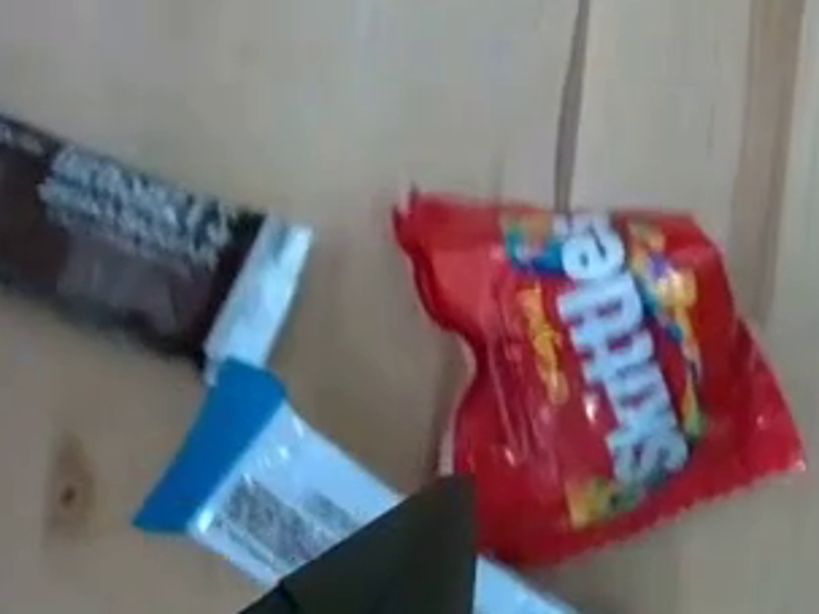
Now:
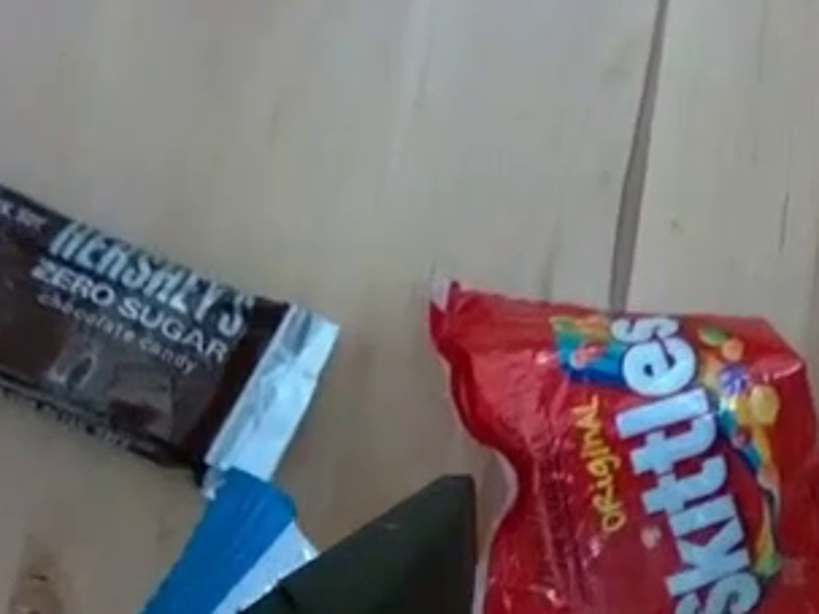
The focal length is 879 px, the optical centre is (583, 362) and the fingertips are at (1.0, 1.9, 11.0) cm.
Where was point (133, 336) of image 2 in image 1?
[133, 246]
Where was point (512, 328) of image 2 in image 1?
[466, 228]
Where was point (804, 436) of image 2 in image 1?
[721, 314]
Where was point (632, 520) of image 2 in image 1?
[574, 389]
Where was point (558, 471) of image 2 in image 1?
[509, 349]
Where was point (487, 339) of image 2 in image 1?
[445, 239]
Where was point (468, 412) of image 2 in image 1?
[431, 301]
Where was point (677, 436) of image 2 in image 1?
[610, 316]
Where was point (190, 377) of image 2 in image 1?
[185, 280]
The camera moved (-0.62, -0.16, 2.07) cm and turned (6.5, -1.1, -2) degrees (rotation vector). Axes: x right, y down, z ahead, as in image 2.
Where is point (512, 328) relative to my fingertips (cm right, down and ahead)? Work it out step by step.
In image 1: (466, 228)
Lens distortion: small
Corrected for the turn = (466, 228) rotated by (-6.5, 1.1, 2) degrees = (487, 325)
Shift in x = 487 - 512 = -25 px
Pixels from centre = 487 - 583 = -96 px
Depth = (focal length * move right - pixels from centre * move ahead) / shift = (879 * (-0.62) - (-96) * 2.07) / (-25) = (-544.98 - (-198.72)) / (-25) = -346.26 / (-25) = 13.9 cm
Right of the camera = (x - centre x) * depth / focal length = (512 - 583) * 13.9 / 879 = -1.1 cm
Down from the camera = (y - centre y) * depth / focal length = (328 - 362) * 13.9 / 879 = -0.5 cm
Offset = (right, down, depth) - fingertips = (-1.1, -0.5, 13.9) - (1.0, 1.9, 11.0) = (-2.1, -2.4, 2.9) cm
Between the fingers? no
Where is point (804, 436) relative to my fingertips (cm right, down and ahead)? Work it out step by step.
In image 1: (721, 314)
Lens distortion: small
Corrected for the turn = (721, 314) rotated by (-6.5, 1.1, 2) degrees = (738, 419)
Shift in x = 738 - 804 = -66 px
Pixels from centre = 738 - 583 = 155 px
Depth = (focal length * move right - pixels from centre * move ahead) / shift = (879 * (-0.62) - 155 * 2.07) / (-66) = (-544.98 - 320.85) / (-66) = -865.83 / (-66) = 13.1 cm
Right of the camera = (x - centre x) * depth / focal length = (804 - 583) * 13.1 / 879 = 3.3 cm
Down from the camera = (y - centre y) * depth / focal length = (436 - 362) * 13.1 / 879 = 1.1 cm
Offset = (right, down, depth) - fingertips = (3.3, 1.1, 13.1) - (1.0, 1.9, 11.0) = (2.3, -0.8, 2.1) cm
Between the fingers? no
